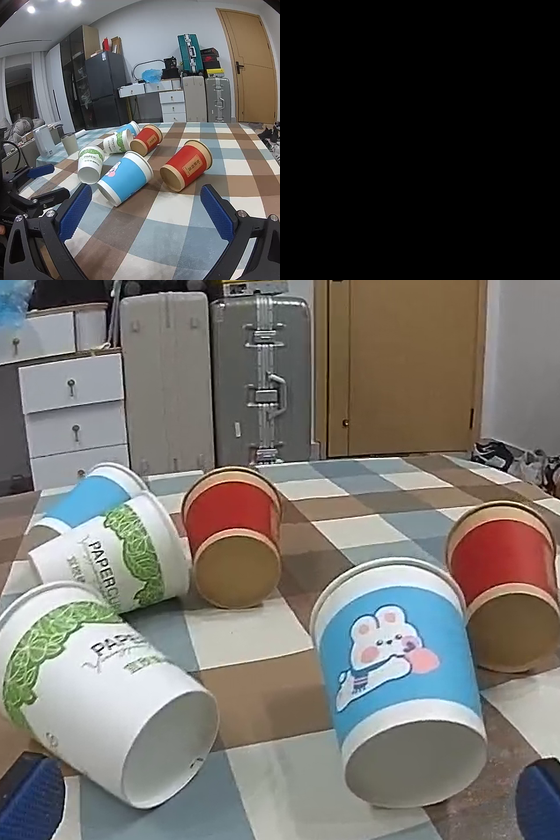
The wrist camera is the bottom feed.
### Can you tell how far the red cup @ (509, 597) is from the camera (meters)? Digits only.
0.251

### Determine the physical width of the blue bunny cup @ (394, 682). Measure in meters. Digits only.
0.056

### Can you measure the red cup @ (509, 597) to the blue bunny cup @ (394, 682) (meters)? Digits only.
0.104

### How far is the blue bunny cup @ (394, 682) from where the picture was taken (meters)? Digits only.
0.183

